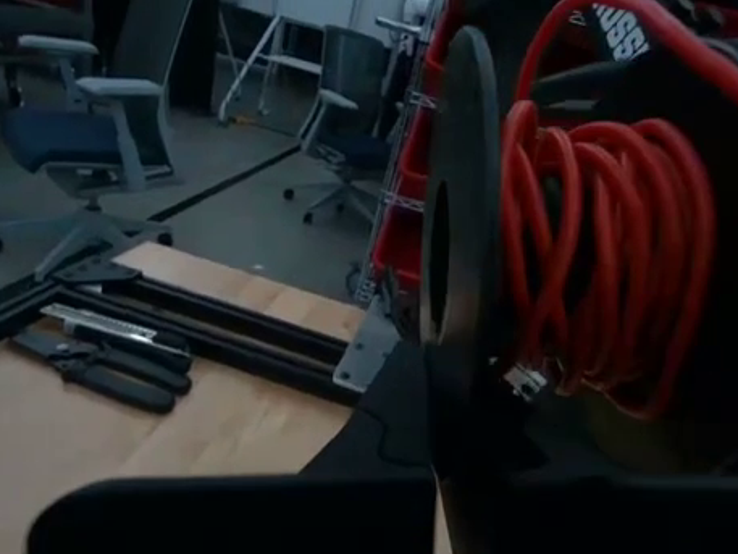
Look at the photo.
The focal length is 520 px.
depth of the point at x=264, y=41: 4.548 metres.
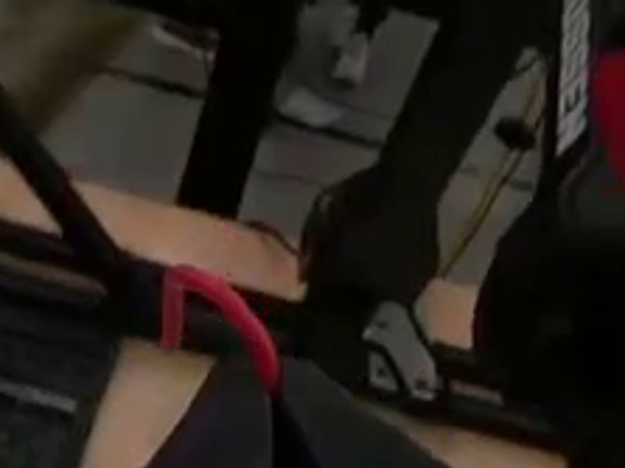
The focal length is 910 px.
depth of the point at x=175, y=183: 2.415 metres.
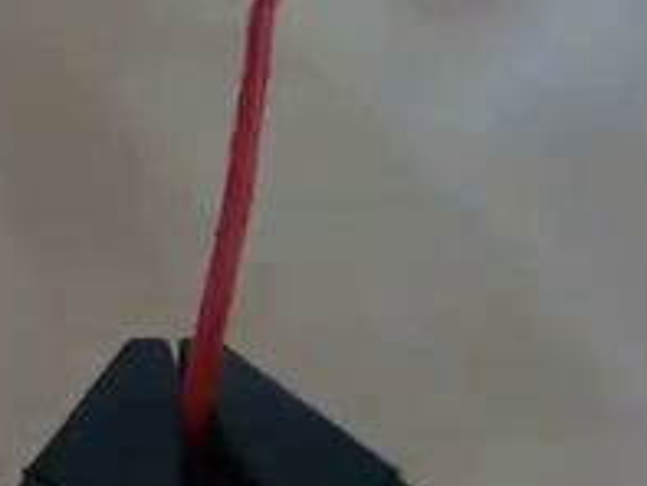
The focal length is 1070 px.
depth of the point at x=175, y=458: 0.078 metres.
